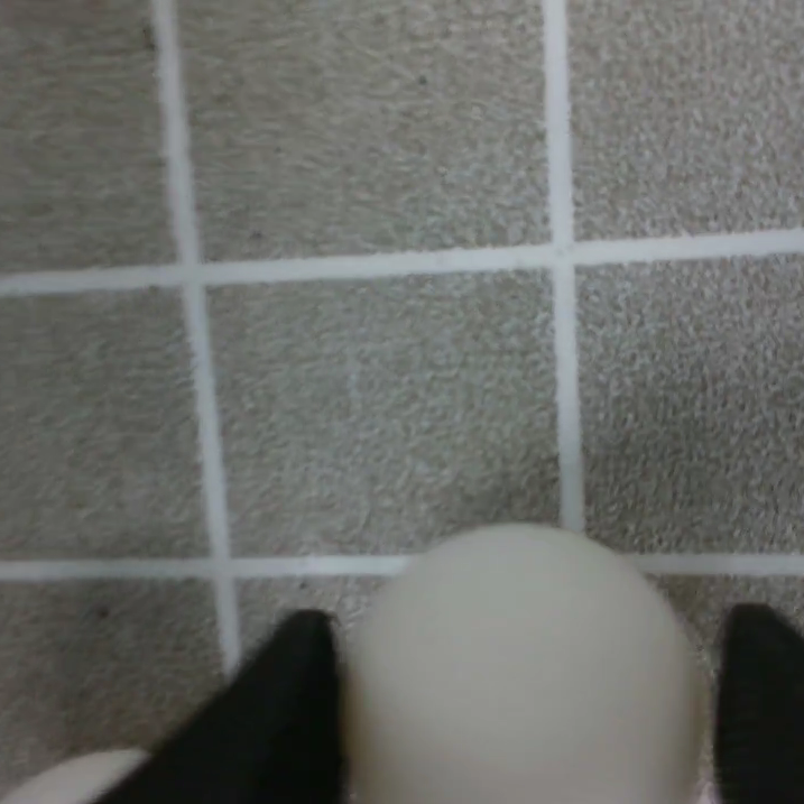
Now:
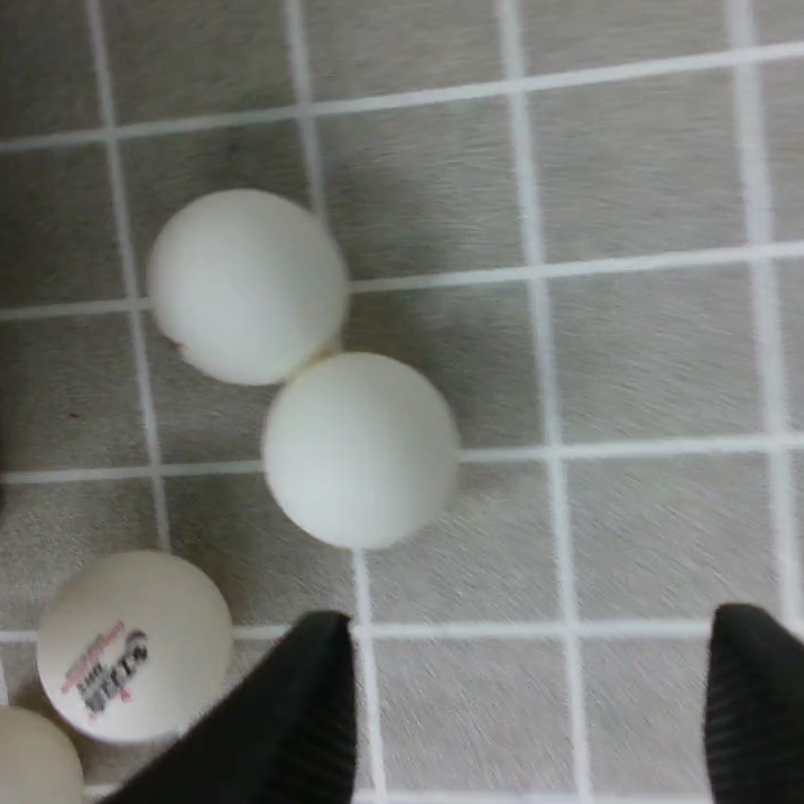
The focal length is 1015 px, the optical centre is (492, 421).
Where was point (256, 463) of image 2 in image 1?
out of view
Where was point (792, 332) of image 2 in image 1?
out of view
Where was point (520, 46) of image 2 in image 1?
[576, 485]
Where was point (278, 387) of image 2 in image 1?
out of view
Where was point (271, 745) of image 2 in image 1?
on the gripper
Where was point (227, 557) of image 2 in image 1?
out of view
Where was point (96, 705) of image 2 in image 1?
out of view
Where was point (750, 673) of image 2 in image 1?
on the gripper
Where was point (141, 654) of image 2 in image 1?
out of view
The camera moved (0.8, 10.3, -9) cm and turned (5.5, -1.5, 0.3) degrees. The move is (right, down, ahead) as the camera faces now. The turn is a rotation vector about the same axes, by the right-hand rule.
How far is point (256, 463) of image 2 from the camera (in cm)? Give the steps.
Match in image 1: out of view, so can't triangulate
Estimated depth ≈ 24.3 cm
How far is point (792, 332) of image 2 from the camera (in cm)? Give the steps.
Match in image 1: out of view, so can't triangulate
Estimated depth ≈ 21.9 cm
